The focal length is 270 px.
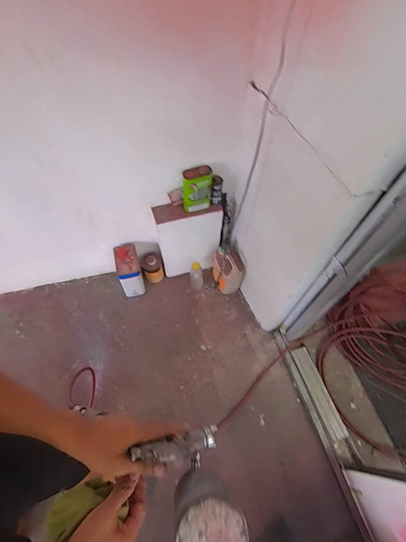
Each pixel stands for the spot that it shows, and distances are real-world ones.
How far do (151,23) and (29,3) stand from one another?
311mm

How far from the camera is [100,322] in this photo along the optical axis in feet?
4.509

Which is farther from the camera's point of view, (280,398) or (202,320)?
(202,320)

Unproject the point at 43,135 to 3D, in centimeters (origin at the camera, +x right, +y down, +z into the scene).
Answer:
(-60.4, -51.0, 98.4)

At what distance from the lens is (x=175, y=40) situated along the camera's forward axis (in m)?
0.815

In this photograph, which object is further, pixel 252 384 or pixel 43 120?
pixel 252 384

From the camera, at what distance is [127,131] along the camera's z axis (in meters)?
1.067

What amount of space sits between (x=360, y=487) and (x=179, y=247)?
118.4 cm

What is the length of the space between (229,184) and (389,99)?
2.238 ft

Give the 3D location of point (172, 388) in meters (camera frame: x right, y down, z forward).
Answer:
(-0.144, 0.539, 1.212)

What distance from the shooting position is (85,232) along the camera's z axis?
1319mm

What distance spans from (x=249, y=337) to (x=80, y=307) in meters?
0.914

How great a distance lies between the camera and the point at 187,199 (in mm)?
1094

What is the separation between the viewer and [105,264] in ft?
4.796

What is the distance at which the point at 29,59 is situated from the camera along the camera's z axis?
0.778m

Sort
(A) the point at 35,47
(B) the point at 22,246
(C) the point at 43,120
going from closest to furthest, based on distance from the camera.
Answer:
1. (A) the point at 35,47
2. (C) the point at 43,120
3. (B) the point at 22,246

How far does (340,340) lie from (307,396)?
13.37 inches

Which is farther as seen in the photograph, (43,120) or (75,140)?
(75,140)

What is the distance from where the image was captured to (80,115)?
966 mm

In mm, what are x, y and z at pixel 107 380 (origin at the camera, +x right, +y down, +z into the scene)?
(-454, 514, 1227)

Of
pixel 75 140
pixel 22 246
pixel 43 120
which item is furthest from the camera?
pixel 22 246

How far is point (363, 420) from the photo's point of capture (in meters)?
1.194

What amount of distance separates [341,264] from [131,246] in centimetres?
91.4
